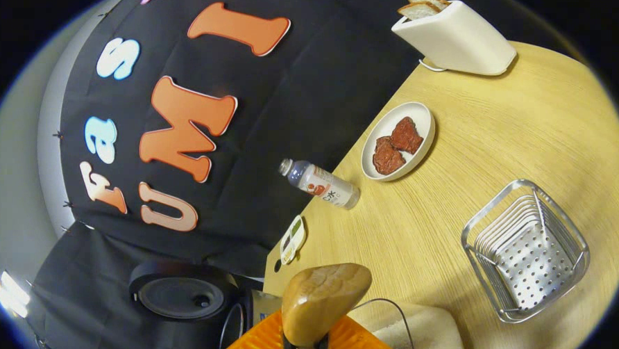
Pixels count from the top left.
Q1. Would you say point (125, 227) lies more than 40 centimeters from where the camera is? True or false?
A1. true

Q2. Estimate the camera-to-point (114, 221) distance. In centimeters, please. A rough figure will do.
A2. 81 centimeters

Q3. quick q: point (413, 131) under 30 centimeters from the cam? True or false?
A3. false

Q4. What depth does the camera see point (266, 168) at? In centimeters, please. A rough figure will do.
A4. 73 centimeters

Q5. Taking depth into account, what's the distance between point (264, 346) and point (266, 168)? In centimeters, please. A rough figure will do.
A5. 68 centimeters

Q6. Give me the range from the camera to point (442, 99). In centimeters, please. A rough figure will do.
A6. 38 centimeters

